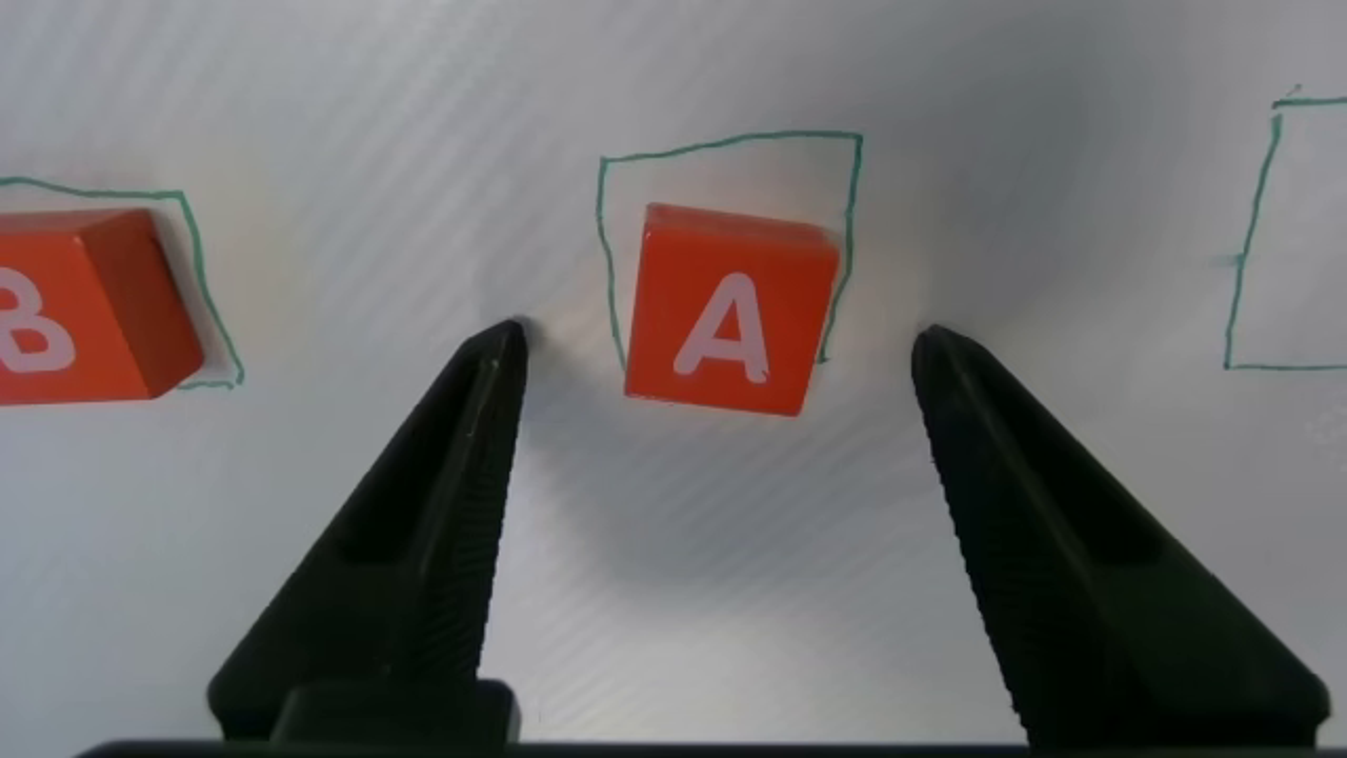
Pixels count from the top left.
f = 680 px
The true width of the cube is 2.9cm.
